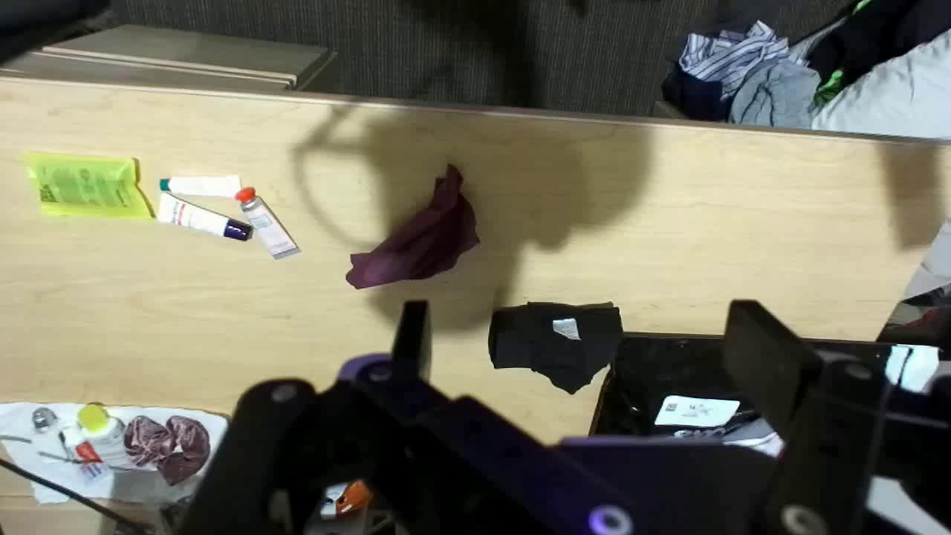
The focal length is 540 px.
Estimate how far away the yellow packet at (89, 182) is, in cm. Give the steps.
Actual span ≈ 5.6 cm
Edges: (88, 215), (90, 157)
Apparent span = √((90 − 88)² + (215 − 157)²) = 58 px
Depth = focal length × actual span / apparent span = 540 × 5.6 / 58 = 52.1 cm
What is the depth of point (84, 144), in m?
0.490
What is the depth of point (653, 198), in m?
0.539
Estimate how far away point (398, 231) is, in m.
0.544
